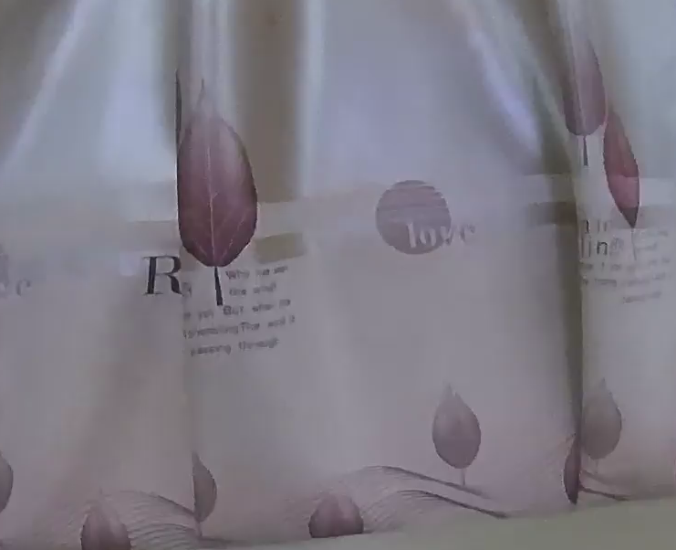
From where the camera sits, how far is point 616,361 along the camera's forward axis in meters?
0.678

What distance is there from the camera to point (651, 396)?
27.21 inches

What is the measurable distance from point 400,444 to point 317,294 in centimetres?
18.2

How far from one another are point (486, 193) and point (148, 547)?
1.716 ft

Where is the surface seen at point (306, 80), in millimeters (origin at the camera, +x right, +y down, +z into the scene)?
(-33, -192, 653)

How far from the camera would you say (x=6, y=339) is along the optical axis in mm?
671

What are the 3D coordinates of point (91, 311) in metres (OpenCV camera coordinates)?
(-0.257, 0.029, 0.680)

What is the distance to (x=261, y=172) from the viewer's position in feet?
2.099

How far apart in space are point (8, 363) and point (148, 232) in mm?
207

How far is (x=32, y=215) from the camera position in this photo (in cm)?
67.6

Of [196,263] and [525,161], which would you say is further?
[525,161]

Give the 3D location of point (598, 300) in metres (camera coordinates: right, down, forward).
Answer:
(0.267, 0.020, 0.666)

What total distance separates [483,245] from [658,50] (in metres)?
0.323

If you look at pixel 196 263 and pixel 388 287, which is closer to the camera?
pixel 196 263

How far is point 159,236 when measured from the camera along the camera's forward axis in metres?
0.685

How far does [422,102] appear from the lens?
27.38 inches

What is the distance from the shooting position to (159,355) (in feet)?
2.224

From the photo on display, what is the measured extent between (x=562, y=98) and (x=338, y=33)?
0.779 ft

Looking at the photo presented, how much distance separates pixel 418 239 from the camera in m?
0.700

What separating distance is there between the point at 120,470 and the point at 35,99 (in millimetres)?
412
